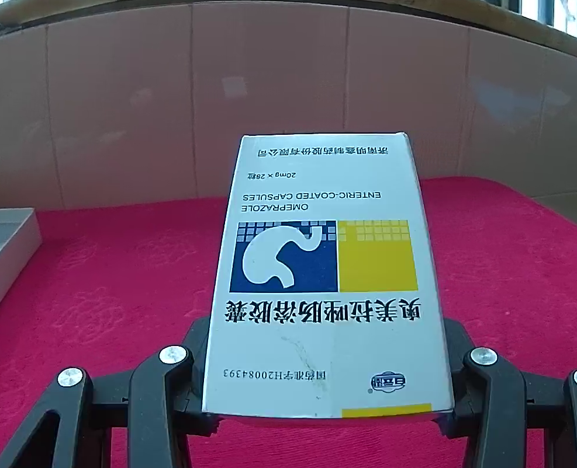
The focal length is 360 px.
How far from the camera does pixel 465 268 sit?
315mm

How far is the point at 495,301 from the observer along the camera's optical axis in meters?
0.267

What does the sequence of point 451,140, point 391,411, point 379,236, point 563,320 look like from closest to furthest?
point 391,411 < point 379,236 < point 563,320 < point 451,140

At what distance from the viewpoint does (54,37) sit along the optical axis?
34.1 cm

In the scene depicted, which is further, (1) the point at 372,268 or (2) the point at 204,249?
(2) the point at 204,249

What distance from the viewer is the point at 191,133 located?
0.439 meters

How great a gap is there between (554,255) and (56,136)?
62.5cm

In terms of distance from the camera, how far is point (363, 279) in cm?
7.9

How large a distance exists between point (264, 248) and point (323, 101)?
1.355ft

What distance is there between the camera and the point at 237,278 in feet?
0.269

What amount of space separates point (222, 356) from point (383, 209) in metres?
0.052

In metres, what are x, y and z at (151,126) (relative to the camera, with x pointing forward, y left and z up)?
(0.423, 0.177, 0.133)

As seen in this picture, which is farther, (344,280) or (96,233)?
(96,233)

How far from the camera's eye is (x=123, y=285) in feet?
0.991

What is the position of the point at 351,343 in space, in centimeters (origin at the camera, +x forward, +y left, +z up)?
(7.1, -1.2, -2.3)

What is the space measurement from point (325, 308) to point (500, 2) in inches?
29.30

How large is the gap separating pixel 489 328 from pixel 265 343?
0.233m

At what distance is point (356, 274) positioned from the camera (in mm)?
79

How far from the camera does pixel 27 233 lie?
322mm

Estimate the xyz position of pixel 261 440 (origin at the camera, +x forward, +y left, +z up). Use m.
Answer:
(0.175, 0.017, -0.113)

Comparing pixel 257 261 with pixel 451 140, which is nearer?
pixel 257 261

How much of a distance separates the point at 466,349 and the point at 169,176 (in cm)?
44.1

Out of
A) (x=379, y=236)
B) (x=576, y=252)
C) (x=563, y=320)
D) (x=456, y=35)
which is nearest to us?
(x=379, y=236)
